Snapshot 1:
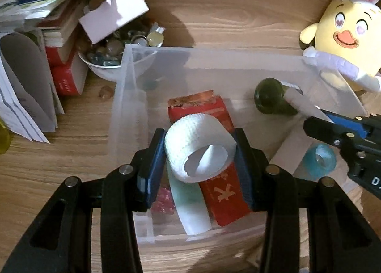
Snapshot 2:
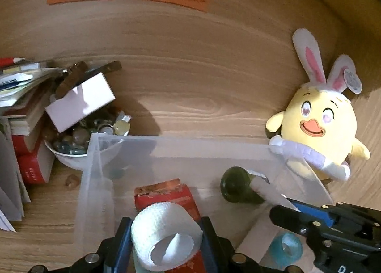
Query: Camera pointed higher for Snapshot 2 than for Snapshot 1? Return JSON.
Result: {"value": "yes"}
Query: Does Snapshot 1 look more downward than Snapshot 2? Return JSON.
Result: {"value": "yes"}
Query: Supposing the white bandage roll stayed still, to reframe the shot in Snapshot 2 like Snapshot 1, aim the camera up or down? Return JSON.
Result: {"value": "down"}
